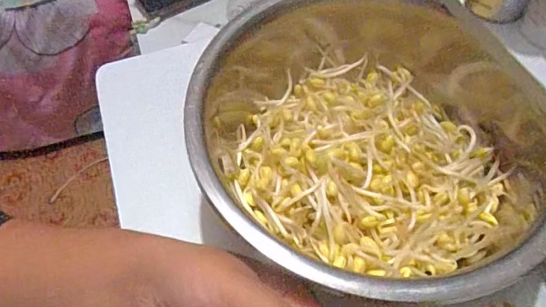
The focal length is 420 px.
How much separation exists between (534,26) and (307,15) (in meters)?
0.16

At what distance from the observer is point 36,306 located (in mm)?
284

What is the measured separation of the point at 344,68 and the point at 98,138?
1.03 metres

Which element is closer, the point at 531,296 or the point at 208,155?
the point at 208,155

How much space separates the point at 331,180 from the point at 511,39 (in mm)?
143

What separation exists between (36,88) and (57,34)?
0.515 feet

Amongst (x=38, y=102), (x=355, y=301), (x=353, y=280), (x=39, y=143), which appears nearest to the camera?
(x=353, y=280)

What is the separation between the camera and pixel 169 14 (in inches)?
27.96

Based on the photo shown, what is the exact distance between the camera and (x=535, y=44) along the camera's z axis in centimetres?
24.7

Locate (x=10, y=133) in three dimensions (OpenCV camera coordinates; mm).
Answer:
(-687, -54, 1104)

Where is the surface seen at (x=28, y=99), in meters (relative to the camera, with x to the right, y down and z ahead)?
(-0.592, -0.132, 1.015)

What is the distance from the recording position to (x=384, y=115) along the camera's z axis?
312 mm

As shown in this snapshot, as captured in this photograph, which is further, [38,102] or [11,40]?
[38,102]

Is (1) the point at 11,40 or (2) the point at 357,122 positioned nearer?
(2) the point at 357,122

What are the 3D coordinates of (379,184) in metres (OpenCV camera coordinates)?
(0.068, 0.019, 0.269)

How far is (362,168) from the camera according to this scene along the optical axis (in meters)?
0.27

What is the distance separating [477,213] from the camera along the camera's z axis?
267 millimetres

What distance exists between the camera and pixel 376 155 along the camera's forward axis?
0.28 m

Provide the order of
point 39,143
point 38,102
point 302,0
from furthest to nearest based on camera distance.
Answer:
point 39,143 → point 38,102 → point 302,0

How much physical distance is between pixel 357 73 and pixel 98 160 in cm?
103.6

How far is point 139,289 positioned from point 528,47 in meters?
0.27

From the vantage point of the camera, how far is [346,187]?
265 mm

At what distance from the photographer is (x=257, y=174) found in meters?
0.28
